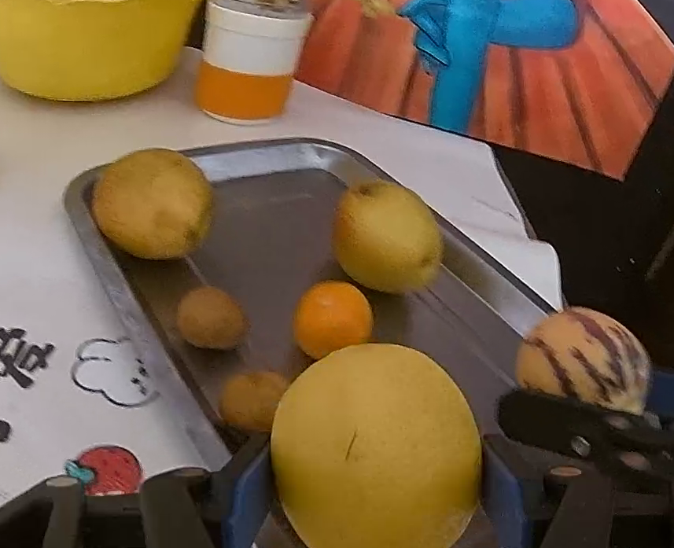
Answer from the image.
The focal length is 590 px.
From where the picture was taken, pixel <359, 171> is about 39.3 centimeters away.
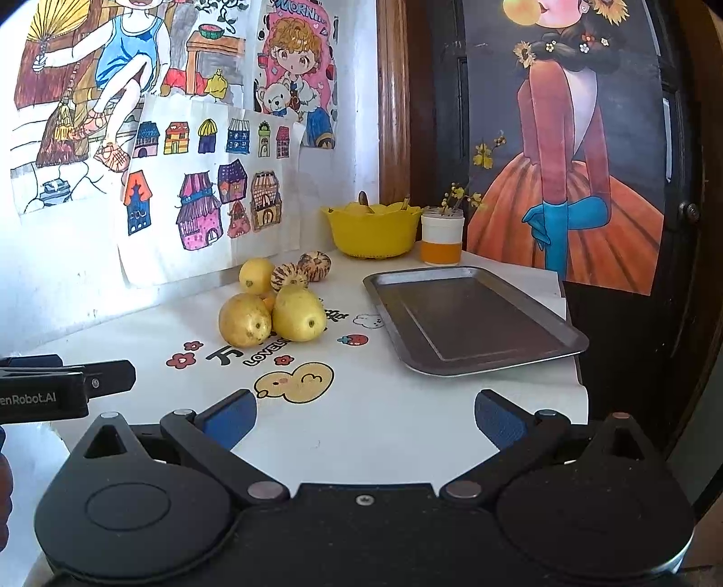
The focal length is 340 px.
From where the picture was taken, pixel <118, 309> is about 34.7 centimeters away.
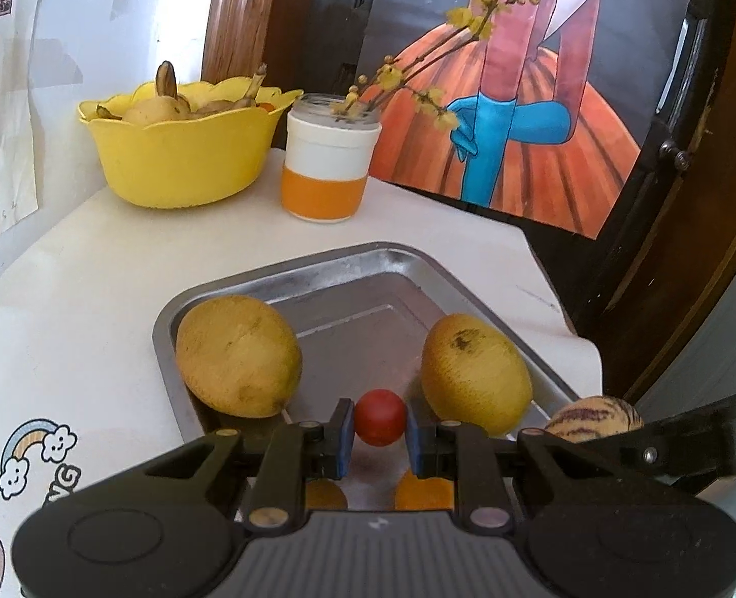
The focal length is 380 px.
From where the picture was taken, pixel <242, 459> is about 8.8 centimeters away.
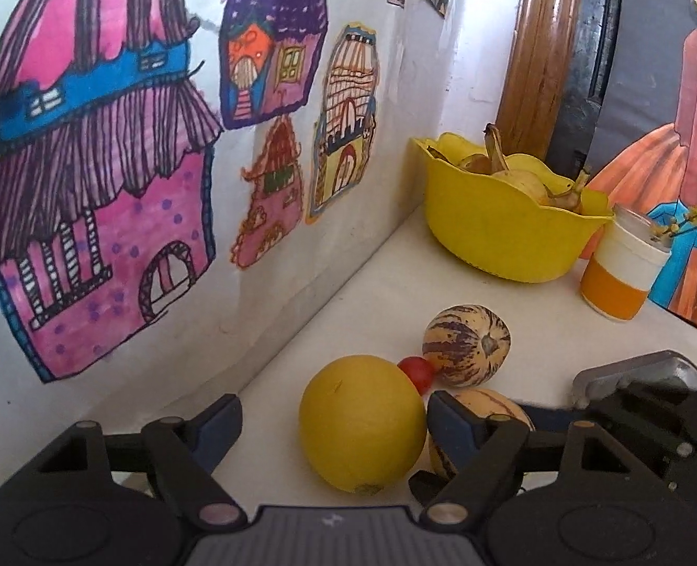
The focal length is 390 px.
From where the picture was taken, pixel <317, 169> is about 17.5 centimeters away.
